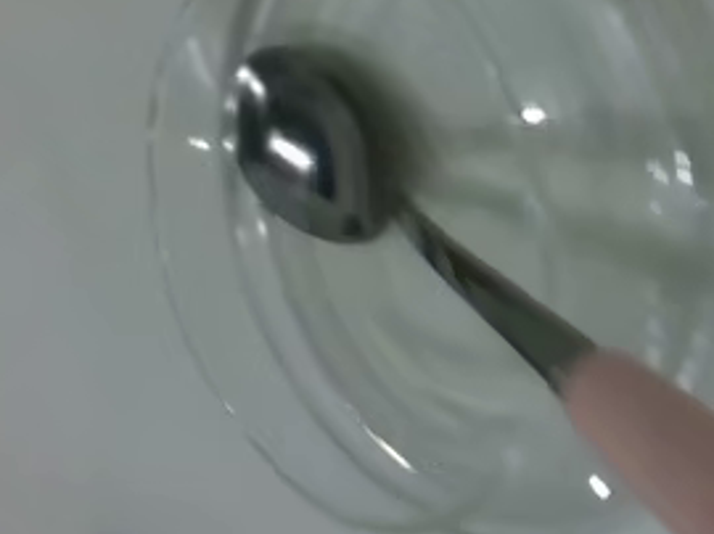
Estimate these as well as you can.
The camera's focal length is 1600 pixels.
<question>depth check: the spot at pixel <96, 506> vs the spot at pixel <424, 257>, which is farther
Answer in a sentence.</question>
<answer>It's the spot at pixel <96, 506>.</answer>
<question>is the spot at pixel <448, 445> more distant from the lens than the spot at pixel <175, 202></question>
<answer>No.</answer>
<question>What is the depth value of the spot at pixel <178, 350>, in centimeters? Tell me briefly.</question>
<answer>Roughly 27.7cm.</answer>
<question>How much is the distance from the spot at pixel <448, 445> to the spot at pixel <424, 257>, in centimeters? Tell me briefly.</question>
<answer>About 2.8cm apart.</answer>
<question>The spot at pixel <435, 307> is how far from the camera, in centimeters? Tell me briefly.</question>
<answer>22.6cm or so.</answer>
